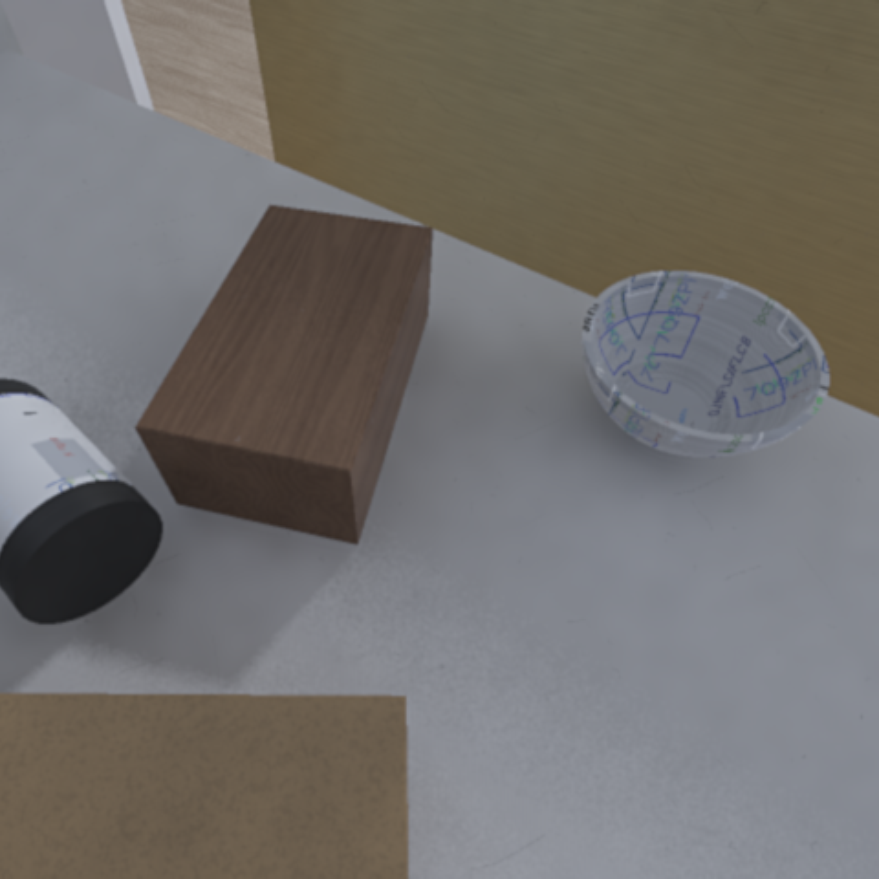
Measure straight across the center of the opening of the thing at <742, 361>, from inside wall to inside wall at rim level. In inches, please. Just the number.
4.1
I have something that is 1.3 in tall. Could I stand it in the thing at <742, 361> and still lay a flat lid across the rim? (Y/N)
Y
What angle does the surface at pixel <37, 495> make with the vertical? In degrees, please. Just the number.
89
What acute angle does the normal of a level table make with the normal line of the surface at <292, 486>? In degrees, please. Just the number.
90
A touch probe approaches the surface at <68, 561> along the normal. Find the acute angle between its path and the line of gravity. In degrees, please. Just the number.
90
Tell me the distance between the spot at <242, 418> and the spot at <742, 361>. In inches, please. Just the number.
10.2
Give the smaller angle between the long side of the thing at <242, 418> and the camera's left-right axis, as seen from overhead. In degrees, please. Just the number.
79
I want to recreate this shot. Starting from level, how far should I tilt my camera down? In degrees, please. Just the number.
54
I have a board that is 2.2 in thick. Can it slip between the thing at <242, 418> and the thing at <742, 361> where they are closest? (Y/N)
Y
